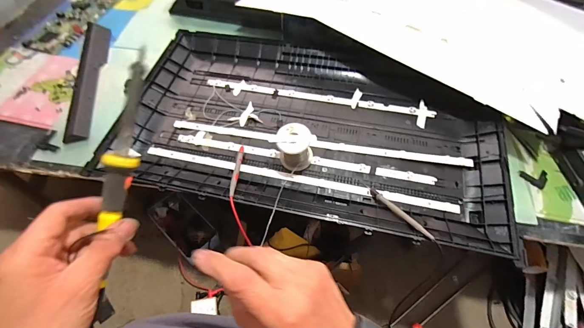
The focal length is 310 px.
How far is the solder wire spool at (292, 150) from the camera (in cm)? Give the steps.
Endpoints: (292, 122), (292, 173)
Actual span ≈ 9.1 cm
Apparent span = 173 − 122 = 51 px
Depth = focal length × actual span ÷ apparent span = 310 × 9.1 ÷ 51 = 55.3 cm
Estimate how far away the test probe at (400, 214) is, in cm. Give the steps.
Endpoints: (369, 190), (435, 239)
Actual span ≈ 13.4 cm
Apparent span = √((435 − 369)² + (239 − 190)²) = 82 px
Depth = focal length × actual span ÷ apparent span = 310 × 13.4 ÷ 82 = 50.7 cm
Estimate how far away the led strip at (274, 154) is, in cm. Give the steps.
Endpoints: (178, 137), (370, 170)
Actual span ≈ 37.7 cm
Apparent span = √((370 − 178)² + (170 − 137)²) = 195 px
Depth = focal length × actual span ÷ apparent span = 310 × 37.7 ÷ 195 = 59.9 cm
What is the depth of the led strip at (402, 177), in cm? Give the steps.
Endpoints: (375, 170), (437, 181)
Actual span ≈ 11.4 cm
Apparent span = √((437 − 375)² + (181 − 170)²) = 63 px
Depth = focal length × actual span ÷ apparent span = 310 × 11.4 ÷ 63 = 56.1 cm
